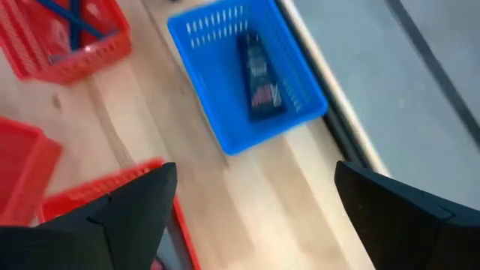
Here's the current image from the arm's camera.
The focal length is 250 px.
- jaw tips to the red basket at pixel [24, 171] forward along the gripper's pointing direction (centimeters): 9.2
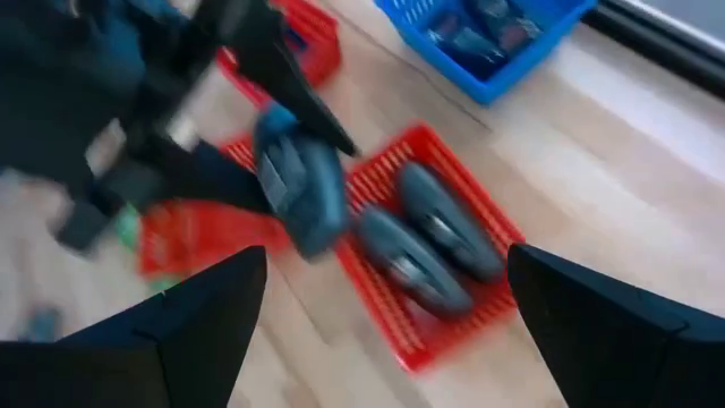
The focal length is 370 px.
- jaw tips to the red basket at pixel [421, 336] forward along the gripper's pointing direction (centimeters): 14.0
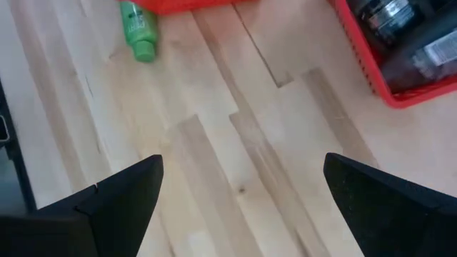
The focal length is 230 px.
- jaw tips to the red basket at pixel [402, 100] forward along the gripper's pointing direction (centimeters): 5.0
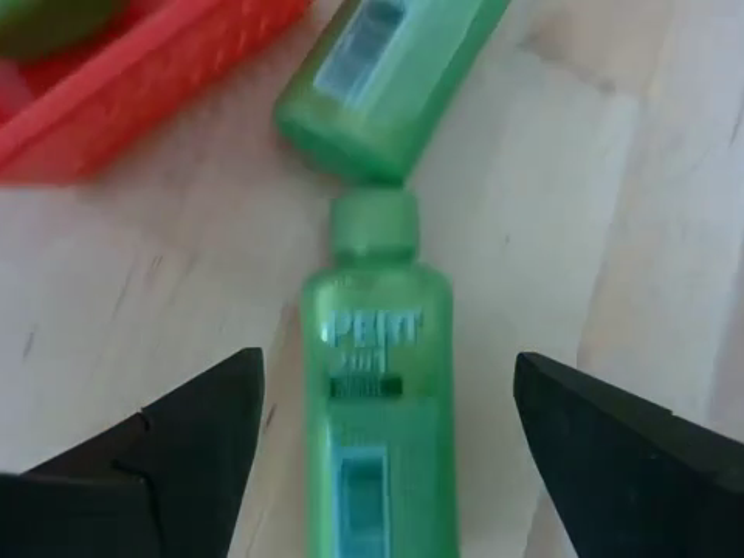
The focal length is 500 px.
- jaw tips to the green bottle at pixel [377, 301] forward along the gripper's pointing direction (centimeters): 1.8
